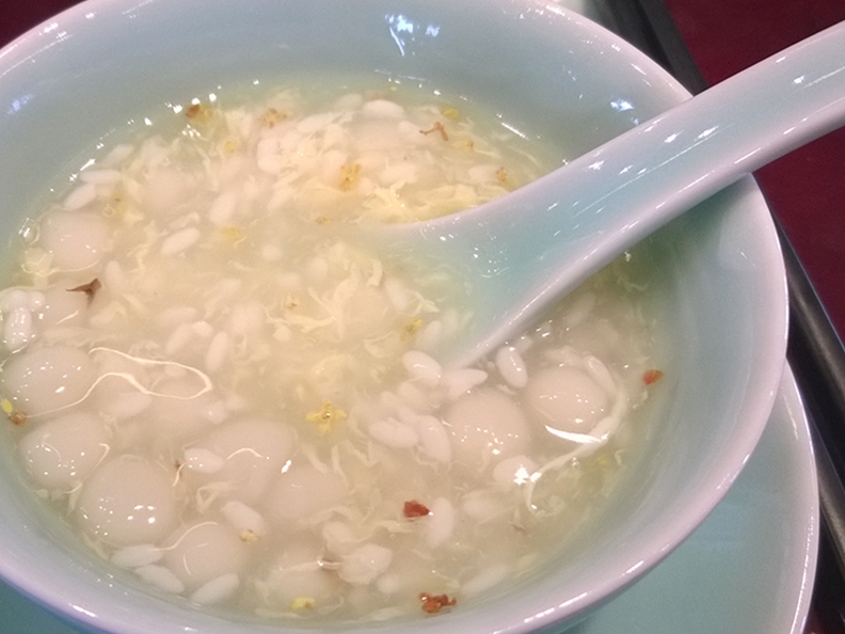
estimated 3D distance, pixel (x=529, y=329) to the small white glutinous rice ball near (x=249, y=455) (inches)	1.6
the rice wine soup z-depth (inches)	6.2
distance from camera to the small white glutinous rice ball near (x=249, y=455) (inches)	5.8
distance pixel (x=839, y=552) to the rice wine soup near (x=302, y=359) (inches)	2.7
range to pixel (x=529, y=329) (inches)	6.3
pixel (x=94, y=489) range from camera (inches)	5.7
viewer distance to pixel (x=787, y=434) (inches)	5.8
